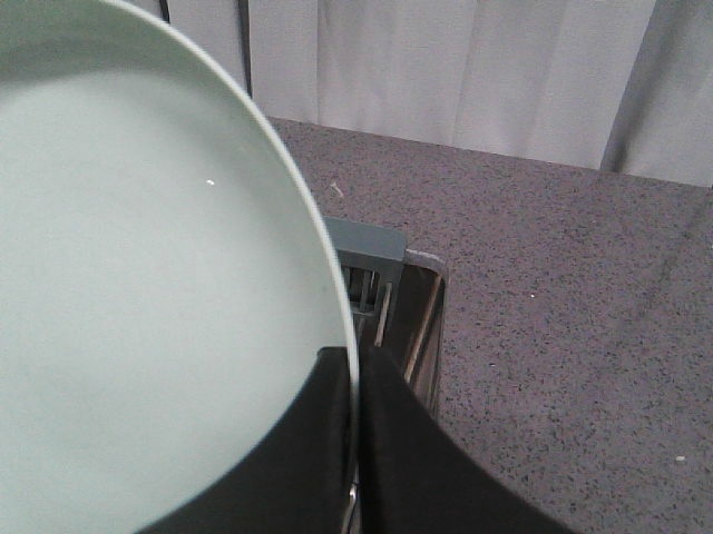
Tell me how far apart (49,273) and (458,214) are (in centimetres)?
36.4

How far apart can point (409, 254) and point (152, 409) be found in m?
0.302

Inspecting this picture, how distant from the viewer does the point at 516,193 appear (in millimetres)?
498

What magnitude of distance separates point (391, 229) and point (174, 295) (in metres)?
0.312

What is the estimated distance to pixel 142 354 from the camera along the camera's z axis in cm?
14.8

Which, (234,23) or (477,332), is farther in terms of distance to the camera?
(234,23)

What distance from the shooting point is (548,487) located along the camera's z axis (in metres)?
0.289

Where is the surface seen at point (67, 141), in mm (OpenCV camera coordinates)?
(-77, -29, 148)

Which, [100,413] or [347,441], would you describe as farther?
[100,413]

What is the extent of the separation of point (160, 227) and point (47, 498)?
0.271ft

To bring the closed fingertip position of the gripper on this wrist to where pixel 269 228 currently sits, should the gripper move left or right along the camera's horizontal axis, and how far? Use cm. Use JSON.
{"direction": "left", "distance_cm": 2.1}

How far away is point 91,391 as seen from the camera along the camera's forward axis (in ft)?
0.498

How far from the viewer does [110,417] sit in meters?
0.151

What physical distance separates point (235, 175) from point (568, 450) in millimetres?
261

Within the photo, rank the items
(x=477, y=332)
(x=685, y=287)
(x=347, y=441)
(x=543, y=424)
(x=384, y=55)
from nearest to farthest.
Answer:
(x=347, y=441) → (x=543, y=424) → (x=477, y=332) → (x=685, y=287) → (x=384, y=55)

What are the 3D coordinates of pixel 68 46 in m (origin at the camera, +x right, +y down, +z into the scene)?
(-0.073, -0.052, 0.142)

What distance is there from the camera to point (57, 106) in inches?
5.80

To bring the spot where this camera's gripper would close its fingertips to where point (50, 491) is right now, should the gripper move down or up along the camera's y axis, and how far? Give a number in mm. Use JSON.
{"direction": "down", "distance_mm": 37}

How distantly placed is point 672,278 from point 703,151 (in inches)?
6.10

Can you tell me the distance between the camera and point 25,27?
139mm

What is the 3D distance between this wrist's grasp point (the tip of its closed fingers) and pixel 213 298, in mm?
45

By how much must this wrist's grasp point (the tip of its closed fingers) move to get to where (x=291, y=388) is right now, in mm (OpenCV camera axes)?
(-15, 4, 13)

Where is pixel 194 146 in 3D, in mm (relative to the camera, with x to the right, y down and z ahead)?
(-40, -26, 139)

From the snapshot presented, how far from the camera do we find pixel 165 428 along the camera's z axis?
0.481ft

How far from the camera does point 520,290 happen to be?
1.318ft

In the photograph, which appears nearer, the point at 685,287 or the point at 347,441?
the point at 347,441

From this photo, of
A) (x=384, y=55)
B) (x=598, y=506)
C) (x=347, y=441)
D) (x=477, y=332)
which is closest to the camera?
(x=347, y=441)
